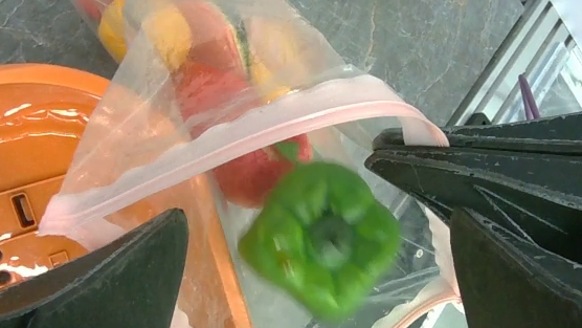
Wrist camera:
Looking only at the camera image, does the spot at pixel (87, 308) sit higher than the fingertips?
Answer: No.
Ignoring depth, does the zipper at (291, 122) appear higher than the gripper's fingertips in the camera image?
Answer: Yes.
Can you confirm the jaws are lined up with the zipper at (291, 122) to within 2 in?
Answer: Yes
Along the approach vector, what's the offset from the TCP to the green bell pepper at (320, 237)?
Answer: Close to 24 mm.
